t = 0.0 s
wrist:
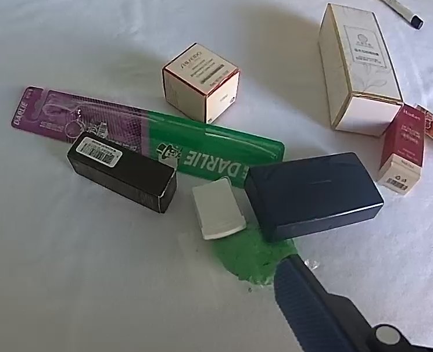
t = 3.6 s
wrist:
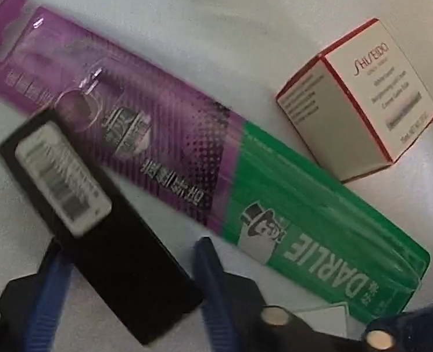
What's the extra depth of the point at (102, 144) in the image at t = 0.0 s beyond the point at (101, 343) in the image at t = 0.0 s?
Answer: 1.8 inches
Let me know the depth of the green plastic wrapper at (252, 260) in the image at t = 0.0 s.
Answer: 9.0 inches
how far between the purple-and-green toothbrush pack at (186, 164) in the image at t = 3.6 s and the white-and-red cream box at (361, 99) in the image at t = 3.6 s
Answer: 2.7 inches
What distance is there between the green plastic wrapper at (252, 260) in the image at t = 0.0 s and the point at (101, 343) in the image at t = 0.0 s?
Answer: 4.4 inches
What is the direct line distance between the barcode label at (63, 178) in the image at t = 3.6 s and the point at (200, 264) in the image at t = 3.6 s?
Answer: 2.1 inches
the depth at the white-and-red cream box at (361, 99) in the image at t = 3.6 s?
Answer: 4.8 inches
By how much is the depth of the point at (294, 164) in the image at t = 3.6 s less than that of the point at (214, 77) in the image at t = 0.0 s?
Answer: 4.7 inches
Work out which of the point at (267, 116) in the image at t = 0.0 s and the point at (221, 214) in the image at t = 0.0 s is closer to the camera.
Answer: the point at (221, 214) in the image at t = 0.0 s
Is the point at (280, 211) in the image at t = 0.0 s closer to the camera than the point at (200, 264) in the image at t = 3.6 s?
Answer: no
